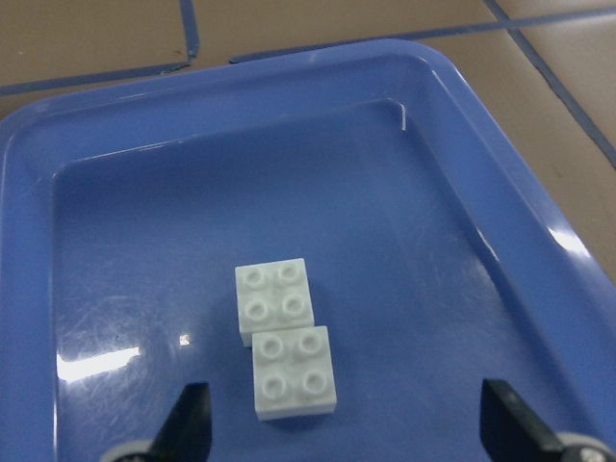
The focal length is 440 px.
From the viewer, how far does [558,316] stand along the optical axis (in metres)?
0.20

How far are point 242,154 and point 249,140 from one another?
12mm

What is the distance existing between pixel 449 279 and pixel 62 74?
28.4 cm

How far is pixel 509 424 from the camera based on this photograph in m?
0.12

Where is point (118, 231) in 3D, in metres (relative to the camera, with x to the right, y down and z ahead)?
(-0.102, 0.002, 0.233)

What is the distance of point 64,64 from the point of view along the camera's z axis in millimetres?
308

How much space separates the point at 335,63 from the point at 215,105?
0.08m

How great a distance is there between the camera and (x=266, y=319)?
18.9 centimetres

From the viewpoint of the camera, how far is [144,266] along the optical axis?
8.77 inches

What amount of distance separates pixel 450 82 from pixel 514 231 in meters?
0.10

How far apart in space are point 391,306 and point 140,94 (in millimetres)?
178

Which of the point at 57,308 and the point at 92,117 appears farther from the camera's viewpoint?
the point at 92,117

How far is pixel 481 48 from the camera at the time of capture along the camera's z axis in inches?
12.83

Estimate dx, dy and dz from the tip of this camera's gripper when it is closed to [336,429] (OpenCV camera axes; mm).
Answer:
(-1, 23, 24)

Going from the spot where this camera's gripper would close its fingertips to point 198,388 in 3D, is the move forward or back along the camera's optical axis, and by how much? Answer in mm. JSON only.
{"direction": "back", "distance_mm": 20}

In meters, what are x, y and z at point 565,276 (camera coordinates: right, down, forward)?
(0.111, 0.022, 0.196)

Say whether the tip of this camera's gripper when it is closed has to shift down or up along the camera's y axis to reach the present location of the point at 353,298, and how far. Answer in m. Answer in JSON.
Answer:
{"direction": "up", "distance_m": 0.026}

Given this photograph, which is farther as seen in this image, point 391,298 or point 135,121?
point 135,121

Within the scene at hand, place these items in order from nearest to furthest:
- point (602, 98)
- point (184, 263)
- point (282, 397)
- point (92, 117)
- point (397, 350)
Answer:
point (282, 397), point (397, 350), point (184, 263), point (92, 117), point (602, 98)

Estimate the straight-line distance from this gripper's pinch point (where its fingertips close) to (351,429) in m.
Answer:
0.03

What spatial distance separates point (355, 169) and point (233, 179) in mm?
71

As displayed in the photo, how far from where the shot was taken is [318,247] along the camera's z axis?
9.05 inches

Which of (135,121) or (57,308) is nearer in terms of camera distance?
(57,308)

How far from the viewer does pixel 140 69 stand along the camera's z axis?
0.31m

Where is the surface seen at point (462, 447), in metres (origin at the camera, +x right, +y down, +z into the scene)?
(0.060, 0.089, 0.180)

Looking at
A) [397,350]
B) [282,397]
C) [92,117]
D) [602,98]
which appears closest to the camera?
[282,397]

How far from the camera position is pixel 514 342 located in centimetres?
20.4
